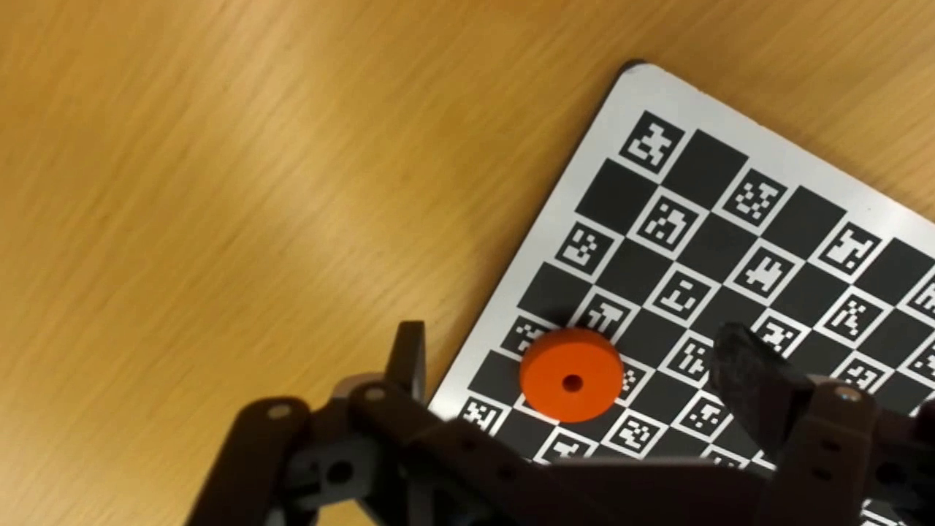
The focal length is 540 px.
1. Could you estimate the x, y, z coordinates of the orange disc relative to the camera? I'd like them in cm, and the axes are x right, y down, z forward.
(3.6, 3.5, 18.8)
